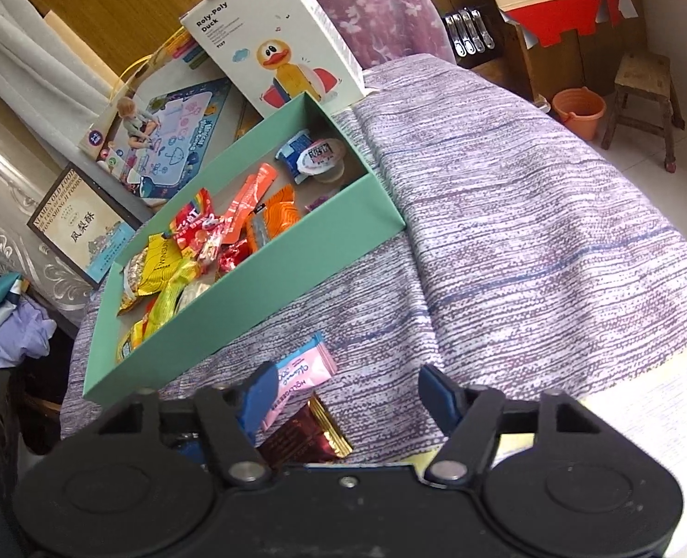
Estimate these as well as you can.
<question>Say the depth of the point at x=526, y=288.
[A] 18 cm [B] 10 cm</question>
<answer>A</answer>
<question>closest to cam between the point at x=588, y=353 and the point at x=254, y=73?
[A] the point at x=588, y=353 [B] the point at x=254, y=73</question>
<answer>A</answer>
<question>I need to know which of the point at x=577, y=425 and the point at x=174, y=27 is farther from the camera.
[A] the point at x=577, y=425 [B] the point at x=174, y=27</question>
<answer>B</answer>
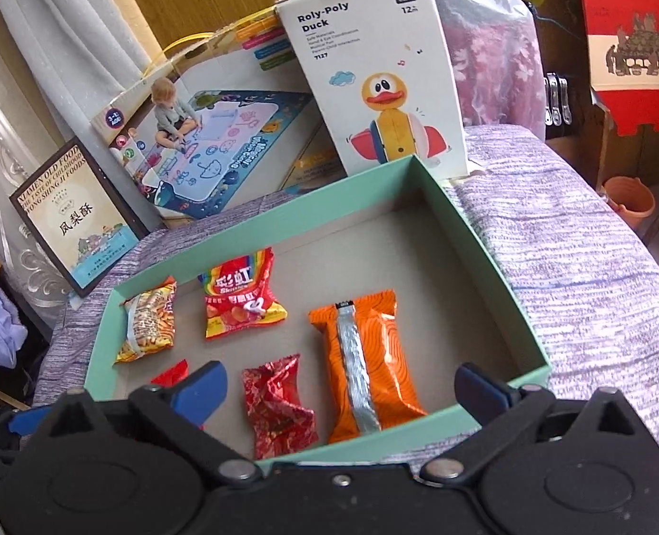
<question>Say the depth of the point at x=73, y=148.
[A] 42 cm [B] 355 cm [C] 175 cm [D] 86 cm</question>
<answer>A</answer>
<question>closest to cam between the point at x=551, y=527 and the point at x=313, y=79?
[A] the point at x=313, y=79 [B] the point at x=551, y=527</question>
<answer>B</answer>
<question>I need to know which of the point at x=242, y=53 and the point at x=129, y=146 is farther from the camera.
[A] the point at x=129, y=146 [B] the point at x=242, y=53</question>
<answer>A</answer>
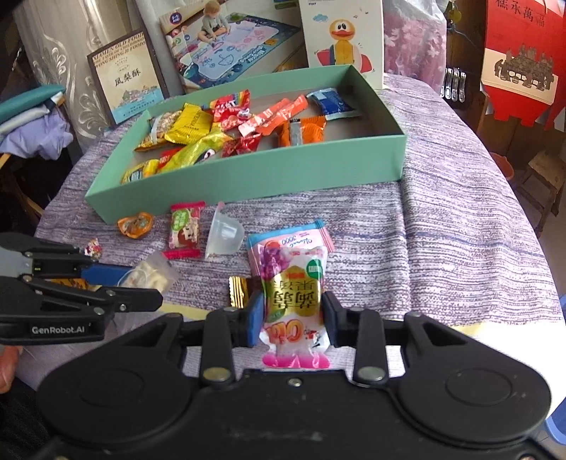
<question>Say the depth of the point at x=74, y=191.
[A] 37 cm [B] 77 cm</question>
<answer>A</answer>
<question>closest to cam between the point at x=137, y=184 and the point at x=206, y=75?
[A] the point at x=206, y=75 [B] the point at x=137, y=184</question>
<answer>B</answer>
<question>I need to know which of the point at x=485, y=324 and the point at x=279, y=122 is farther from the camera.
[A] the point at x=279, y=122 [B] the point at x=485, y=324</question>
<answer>A</answer>
